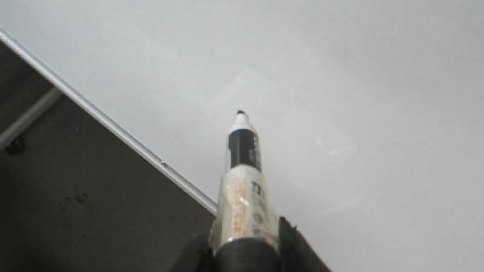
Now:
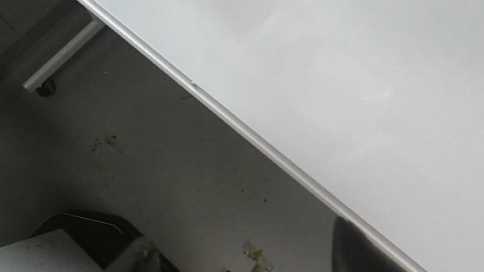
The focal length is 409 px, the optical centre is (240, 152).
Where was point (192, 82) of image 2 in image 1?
[161, 161]
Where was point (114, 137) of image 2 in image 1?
[85, 195]
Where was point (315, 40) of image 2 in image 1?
[279, 133]
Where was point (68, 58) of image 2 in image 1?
[38, 117]
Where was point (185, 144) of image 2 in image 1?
[159, 199]
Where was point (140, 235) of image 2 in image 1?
out of view
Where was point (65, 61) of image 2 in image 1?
[34, 120]
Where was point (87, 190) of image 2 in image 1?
[57, 252]
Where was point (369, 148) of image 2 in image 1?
[336, 231]
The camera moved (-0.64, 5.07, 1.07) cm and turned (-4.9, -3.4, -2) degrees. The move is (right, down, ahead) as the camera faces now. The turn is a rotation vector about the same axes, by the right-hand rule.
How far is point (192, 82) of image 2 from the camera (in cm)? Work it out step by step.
Same point in image 1: (161, 161)
Lens distortion: small
Without the rotation = (161, 161) rotated by (4.9, 3.4, 2) degrees = (186, 124)
Parallax in y = 124 - 82 = 42 px
Pixels from centre = 124 - 152 = -28 px
Depth = (focal length × move down - pixels from centre × move ahead) / parallax = (409 × 5.07 - (-28) × 1.07) / 42 = (2073.63 - (-29.96)) / 42 = 2103.59 / 42 = 50.1 cm
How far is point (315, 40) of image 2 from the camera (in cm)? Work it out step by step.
Same point in image 1: (279, 133)
Lens distortion: small
Without the rotation = (279, 133) rotated by (4.9, 3.4, 2) degrees = (305, 99)
Parallax in y = 99 - 40 = 59 px
Pixels from centre = 99 - 152 = -53 px
Depth = (focal length × move down - pixels from centre × move ahead) / parallax = (409 × 5.07 - (-53) × 1.07) / 59 = (2073.63 - (-56.71)) / 59 = 2130.34 / 59 = 36.1 cm
